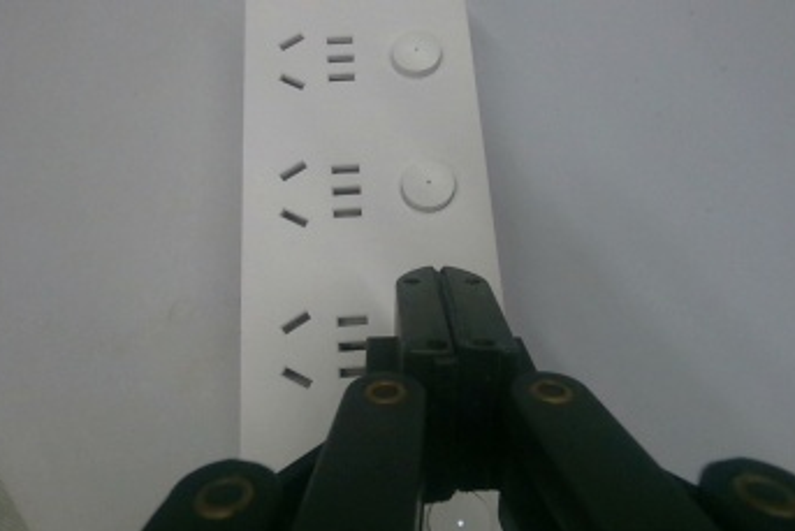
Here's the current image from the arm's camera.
[request] The round button at x=416, y=52 — how wide is it in reality? In meters, please.
[reply] 0.014 m.
[request] Checking: how far is the round button at x=416, y=52 from my camera right now? In meters, please.
[reply] 0.144 m.
[request] The power strip is how far from the camera? In meters, please.
[reply] 0.134 m.
